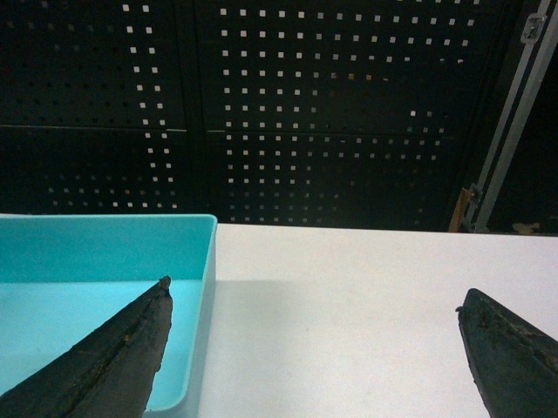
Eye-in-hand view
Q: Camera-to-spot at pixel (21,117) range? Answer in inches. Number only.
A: 29.8
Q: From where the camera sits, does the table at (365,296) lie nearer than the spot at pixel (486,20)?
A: Yes.
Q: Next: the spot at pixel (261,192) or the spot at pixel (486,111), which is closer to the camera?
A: spot at pixel (486,111)
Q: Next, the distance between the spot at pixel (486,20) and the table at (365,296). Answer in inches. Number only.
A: 24.0
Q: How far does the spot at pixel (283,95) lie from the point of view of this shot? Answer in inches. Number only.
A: 29.0
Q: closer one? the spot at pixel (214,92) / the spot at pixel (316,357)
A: spot at pixel (316,357)
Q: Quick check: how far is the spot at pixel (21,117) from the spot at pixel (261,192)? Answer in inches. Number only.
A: 21.7
